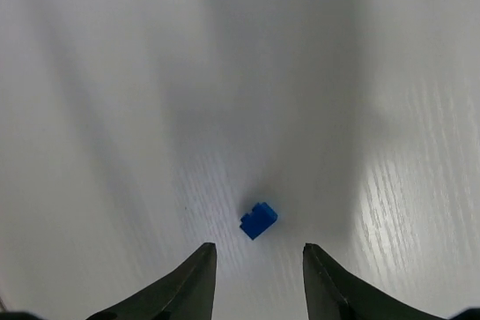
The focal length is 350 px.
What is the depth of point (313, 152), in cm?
15.2
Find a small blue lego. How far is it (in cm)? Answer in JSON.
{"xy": [262, 217], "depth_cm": 16.2}
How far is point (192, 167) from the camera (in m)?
0.16
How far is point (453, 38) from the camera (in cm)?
13.0
